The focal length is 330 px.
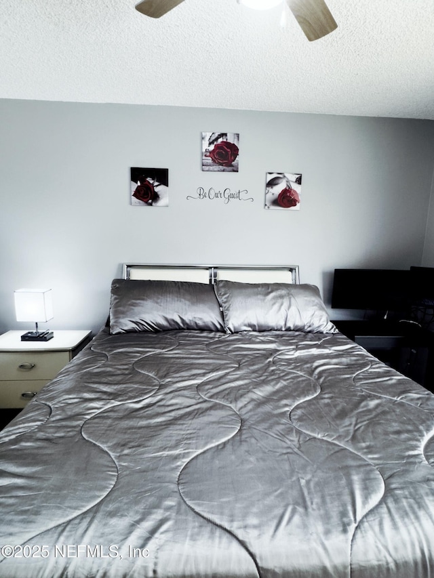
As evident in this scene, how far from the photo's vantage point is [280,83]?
2.19m

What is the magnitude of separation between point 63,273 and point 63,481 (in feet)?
6.91

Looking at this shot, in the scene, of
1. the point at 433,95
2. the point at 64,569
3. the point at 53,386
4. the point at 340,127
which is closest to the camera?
the point at 64,569

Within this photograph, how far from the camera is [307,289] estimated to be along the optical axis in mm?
2426

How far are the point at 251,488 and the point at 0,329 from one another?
2.65 m

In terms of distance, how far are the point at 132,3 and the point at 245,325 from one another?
177cm

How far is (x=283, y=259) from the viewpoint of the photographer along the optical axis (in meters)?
2.85

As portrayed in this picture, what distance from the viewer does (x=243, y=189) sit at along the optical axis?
273 cm

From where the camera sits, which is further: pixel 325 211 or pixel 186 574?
pixel 325 211

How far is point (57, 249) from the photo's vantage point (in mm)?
2672

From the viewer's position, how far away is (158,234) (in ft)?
8.95

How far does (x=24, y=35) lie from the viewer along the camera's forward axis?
171 centimetres

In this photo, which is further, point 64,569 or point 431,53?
point 431,53

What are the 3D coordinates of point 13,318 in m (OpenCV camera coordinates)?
(-1.66, 0.24, 2.74)

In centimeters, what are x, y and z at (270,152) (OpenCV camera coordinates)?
(43, -111, 272)

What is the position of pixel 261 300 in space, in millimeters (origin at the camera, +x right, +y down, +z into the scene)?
(304, 79, 2289)

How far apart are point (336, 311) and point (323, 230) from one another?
714 mm

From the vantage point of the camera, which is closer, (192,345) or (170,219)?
(192,345)

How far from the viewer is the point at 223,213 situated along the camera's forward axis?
275cm

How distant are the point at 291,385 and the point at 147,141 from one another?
2.13 m

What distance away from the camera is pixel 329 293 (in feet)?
9.61

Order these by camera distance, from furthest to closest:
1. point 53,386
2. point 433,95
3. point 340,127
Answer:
point 340,127 → point 433,95 → point 53,386

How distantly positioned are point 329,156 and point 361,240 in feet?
2.49
